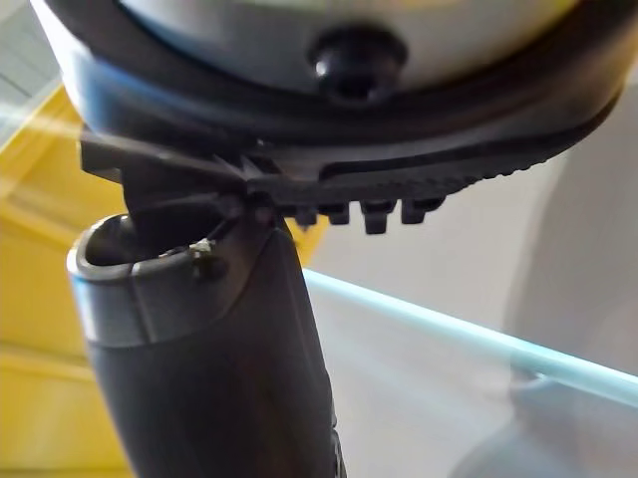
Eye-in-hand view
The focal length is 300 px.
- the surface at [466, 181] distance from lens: 7.2 cm
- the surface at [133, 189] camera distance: 6.8 cm
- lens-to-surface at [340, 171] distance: 6.7 cm
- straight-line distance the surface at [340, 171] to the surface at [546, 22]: 4.3 cm
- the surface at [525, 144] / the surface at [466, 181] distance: 1.4 cm
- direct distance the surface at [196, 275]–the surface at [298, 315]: 2.8 cm
